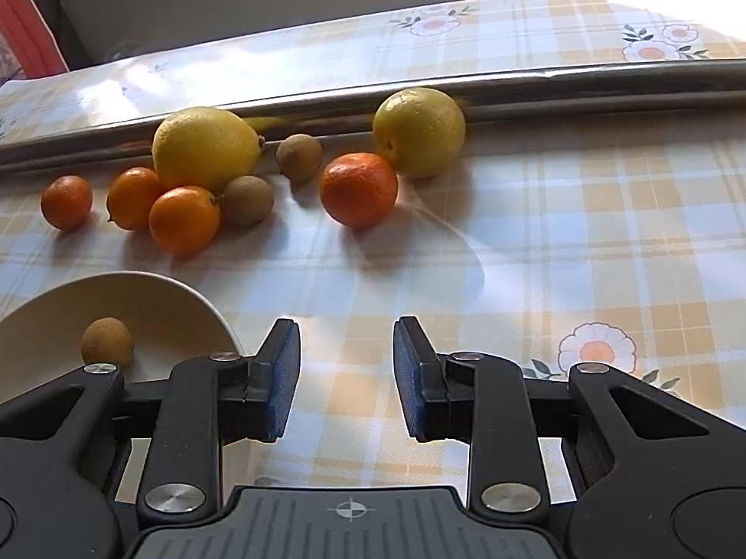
If tape were laid horizontally from the left edge of the picture, which would it reach only using more tape, the yellow-green fruit at 418,123 or the small brown round fruit at 104,340?
the yellow-green fruit
Suppose the robot spins its wrist half a turn around the camera's viewing axis. Would the yellow-green fruit at 418,123 then appear right or left of the small brown round fruit at 104,340?
left
